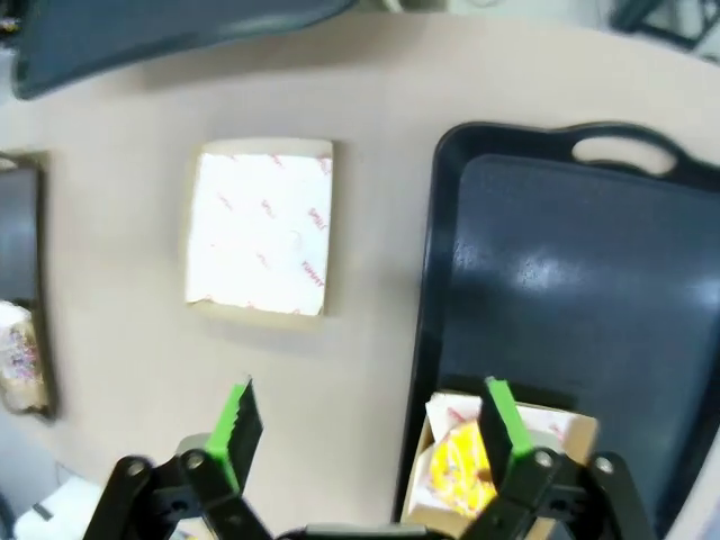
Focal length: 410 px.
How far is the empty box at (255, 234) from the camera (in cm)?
36.2
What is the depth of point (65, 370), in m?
0.45
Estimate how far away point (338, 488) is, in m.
0.37
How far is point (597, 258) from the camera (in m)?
0.27
